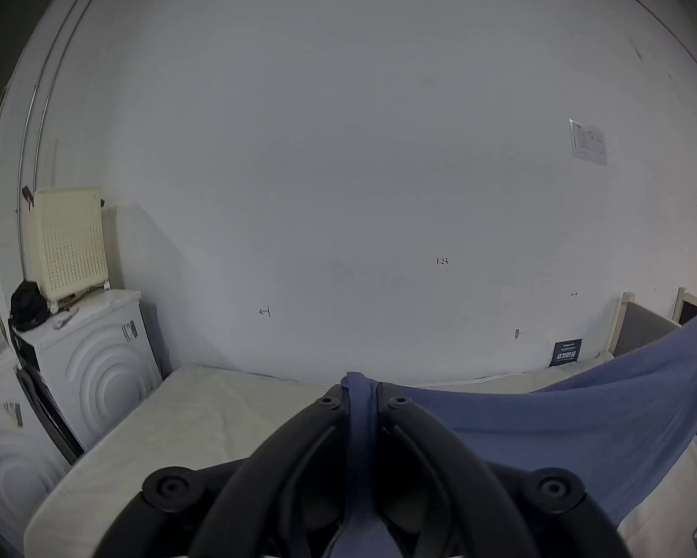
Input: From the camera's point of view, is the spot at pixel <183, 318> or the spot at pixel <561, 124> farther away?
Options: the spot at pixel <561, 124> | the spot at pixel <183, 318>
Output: the spot at pixel <183, 318>
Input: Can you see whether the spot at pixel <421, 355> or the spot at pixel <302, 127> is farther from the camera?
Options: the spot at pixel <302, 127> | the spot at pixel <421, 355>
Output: the spot at pixel <421, 355>
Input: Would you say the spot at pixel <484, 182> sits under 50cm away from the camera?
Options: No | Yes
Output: No
